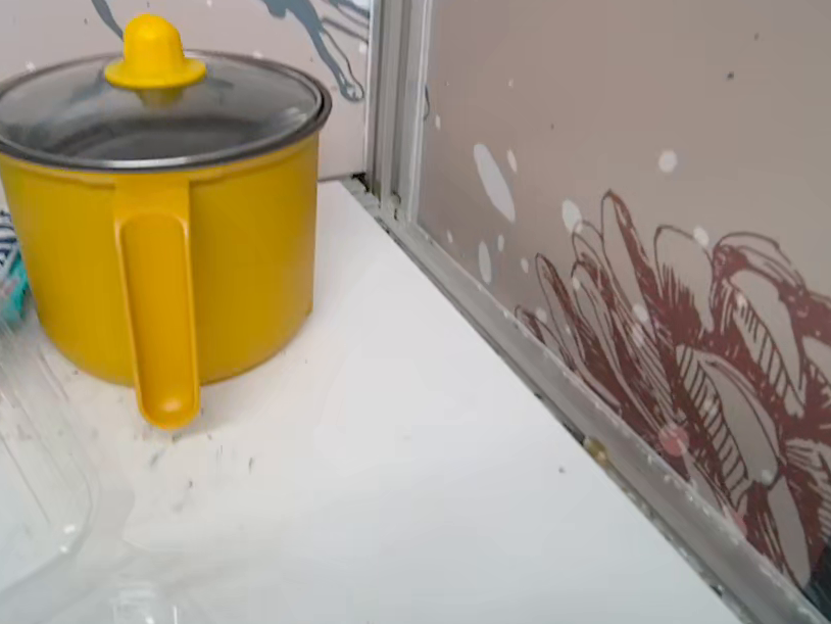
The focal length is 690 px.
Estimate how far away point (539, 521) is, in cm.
29.7
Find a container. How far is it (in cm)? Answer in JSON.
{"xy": [152, 150], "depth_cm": 28.9}
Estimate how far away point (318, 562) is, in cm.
27.8
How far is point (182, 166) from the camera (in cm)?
28.1
